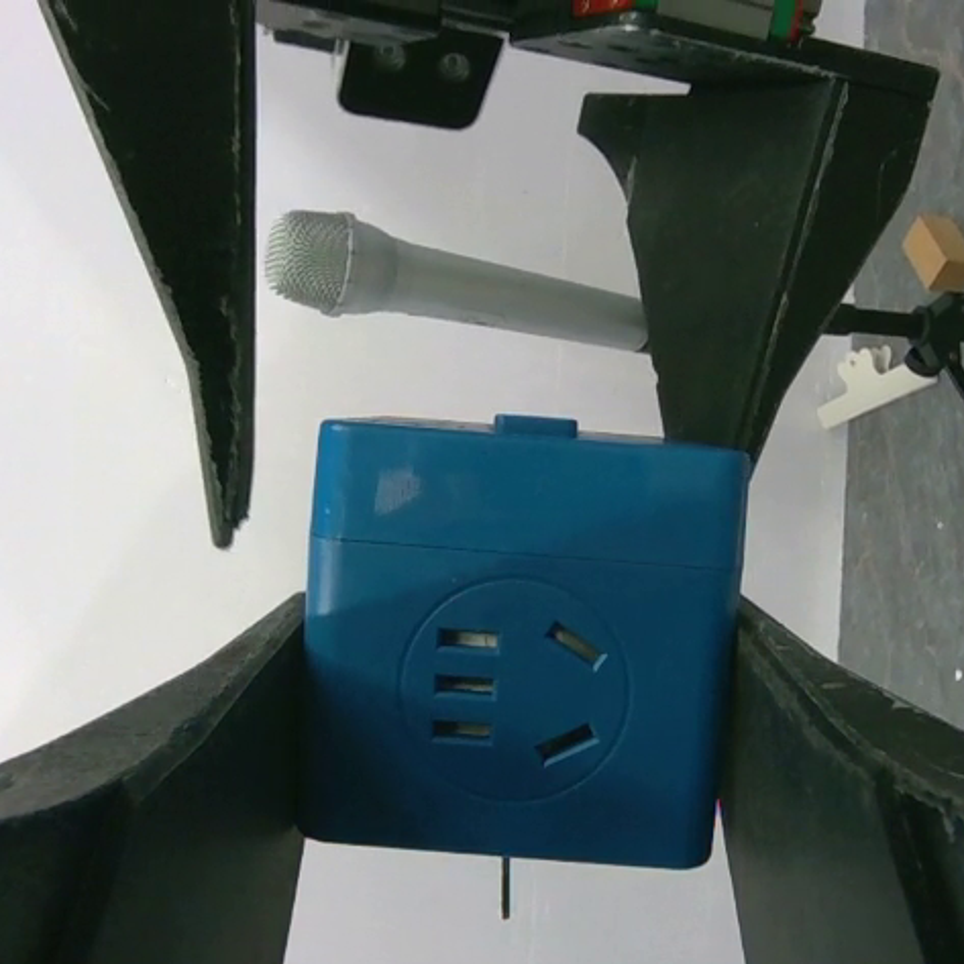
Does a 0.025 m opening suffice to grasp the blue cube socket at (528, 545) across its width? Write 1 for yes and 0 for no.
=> 0
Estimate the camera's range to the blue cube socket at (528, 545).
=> ~4.5 in.
